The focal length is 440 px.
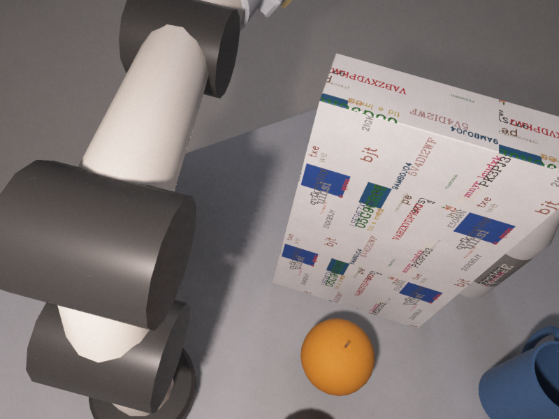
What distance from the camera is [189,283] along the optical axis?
0.558 m

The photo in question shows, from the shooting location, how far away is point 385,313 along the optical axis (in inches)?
21.69

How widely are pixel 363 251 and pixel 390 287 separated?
0.073 meters

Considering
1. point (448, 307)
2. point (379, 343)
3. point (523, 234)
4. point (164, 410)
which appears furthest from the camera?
point (448, 307)

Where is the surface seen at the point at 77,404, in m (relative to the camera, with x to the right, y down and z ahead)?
(-0.215, 0.207, 0.469)

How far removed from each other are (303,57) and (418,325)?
185.9 centimetres

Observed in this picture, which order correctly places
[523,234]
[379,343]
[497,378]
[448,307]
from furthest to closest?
[448,307], [379,343], [497,378], [523,234]

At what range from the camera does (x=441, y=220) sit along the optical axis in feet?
1.241

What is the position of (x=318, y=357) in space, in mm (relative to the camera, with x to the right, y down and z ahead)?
(40, 155, 461)

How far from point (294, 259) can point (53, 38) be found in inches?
80.60

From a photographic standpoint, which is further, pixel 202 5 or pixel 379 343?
pixel 379 343

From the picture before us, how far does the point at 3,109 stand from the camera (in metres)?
1.775

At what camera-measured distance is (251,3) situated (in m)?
0.448

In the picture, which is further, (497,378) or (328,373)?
(497,378)

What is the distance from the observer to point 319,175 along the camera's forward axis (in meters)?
0.376

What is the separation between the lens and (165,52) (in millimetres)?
349

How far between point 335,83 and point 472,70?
2272 millimetres

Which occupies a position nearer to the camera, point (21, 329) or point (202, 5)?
point (202, 5)

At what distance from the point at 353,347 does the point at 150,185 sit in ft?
0.968

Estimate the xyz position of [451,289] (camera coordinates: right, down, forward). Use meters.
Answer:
(0.180, 0.084, 0.463)

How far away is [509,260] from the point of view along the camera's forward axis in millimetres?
506

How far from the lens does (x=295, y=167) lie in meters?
0.682

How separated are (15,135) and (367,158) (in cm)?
176.9
